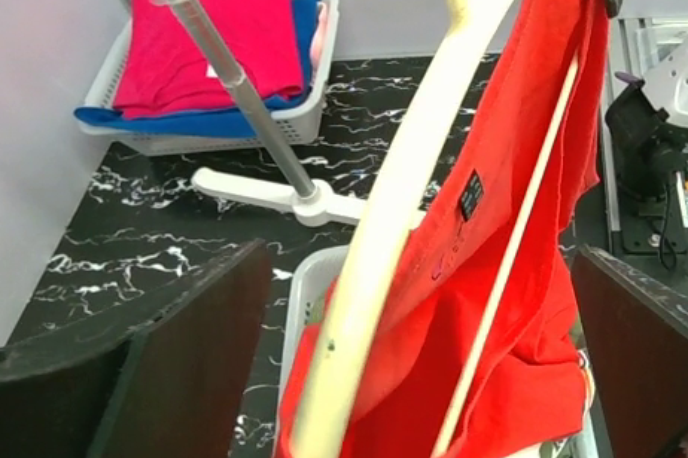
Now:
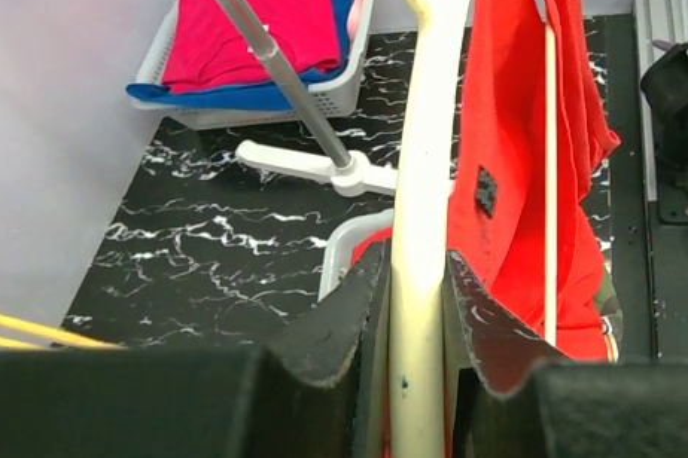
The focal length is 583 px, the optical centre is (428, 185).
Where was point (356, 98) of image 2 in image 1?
[318, 126]
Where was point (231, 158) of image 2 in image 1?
[186, 185]
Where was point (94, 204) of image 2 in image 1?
[35, 233]
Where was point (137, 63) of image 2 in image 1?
[86, 85]
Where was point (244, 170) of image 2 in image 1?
[201, 198]
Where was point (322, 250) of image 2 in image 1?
[286, 283]
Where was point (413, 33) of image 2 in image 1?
[377, 60]
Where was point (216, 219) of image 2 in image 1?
[170, 250]
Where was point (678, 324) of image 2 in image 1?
hidden
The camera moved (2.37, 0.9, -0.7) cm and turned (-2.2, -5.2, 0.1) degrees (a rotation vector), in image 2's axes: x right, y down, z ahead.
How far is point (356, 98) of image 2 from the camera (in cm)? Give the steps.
Same point in image 1: (318, 126)
Lens distortion: small
Without the rotation = (318, 126) rotated by (2.2, 5.2, -0.1) degrees = (372, 104)
Parallax in x = 372 - 356 = 16 px
Pixels from centre = 372 - 428 = -56 px
Depth = (focal length * move right - pixels from centre * move ahead) / parallax = (583 * 2.37 - (-56) * (-0.7)) / 16 = (1381.71 - 39.2) / 16 = 1342.51 / 16 = 83.9 cm
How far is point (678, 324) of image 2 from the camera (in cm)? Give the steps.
Same point in image 1: hidden, so can't triangulate
Depth ~ 58.9 cm
